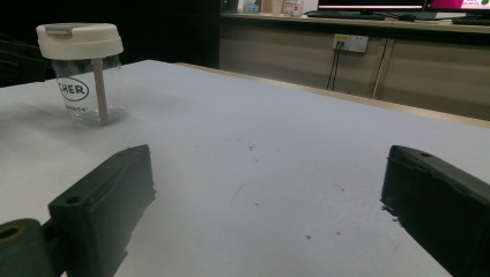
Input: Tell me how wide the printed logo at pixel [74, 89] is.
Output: A grasp on the printed logo at pixel [74, 89] requires a jaw opening of about 3.3 centimetres.
